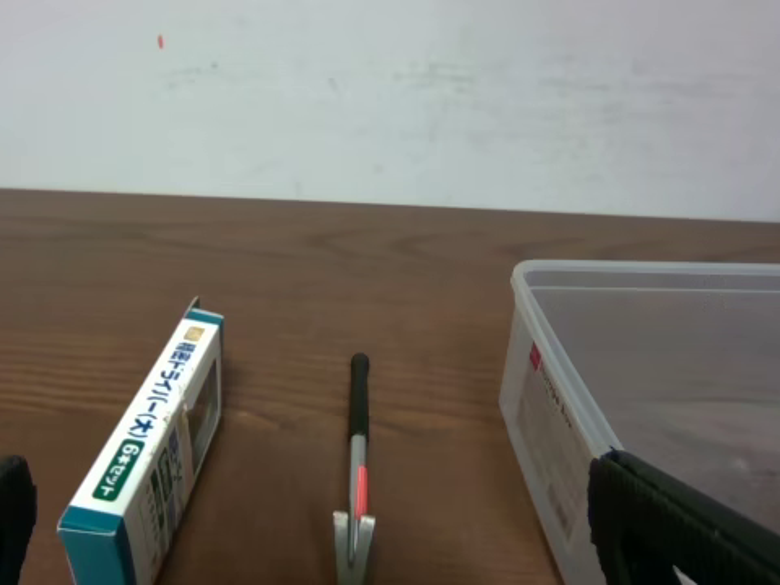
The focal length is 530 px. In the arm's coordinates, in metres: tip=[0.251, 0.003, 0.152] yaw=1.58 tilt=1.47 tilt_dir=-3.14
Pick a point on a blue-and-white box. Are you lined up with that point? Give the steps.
Blue-and-white box: at (179, 429)
Where the gripper would land if it went straight down: below the image
Gap right in the image ~ -0.064 m
Gap up in the image ~ 0.108 m
Image right, in the arm's axes = (cos(yaw), sin(yaw)) = (cos(1.58), sin(1.58)) = (-0.009, 1.000)
Image up, in the arm's axes = (-sin(yaw), cos(yaw)) = (-1.000, -0.009)
Move = gap right * image right + gap up * image up = -0.064 * (-0.009, 1.000) + 0.108 * (-1.000, -0.009) = (-0.107, -0.065) m
Goal = tip + move = (0.251, 0.003) + (-0.107, -0.065) = (0.144, -0.062) m
Distance to move = sqrt((-0.107)**2 + (-0.065)**2) = 0.125 m
Lined up (within 0.02 m)? 0.125 >= 0.02, so no
